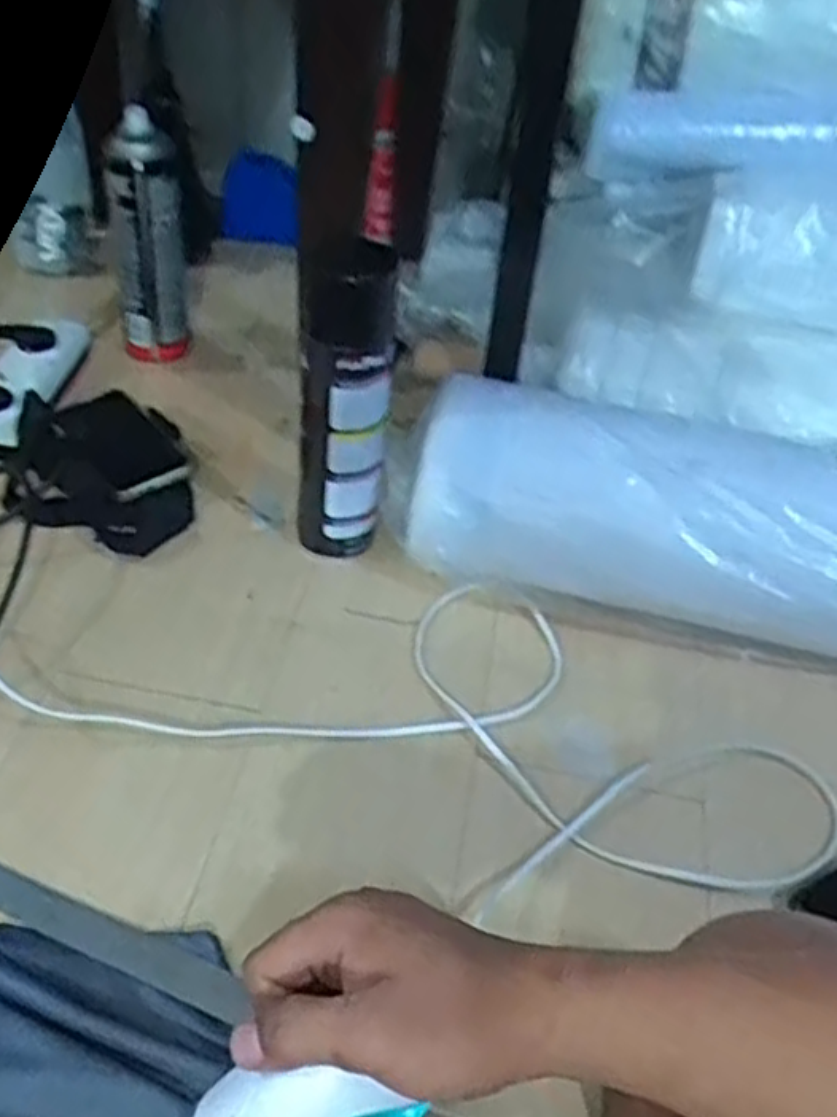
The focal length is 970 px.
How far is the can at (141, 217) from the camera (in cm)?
91.5
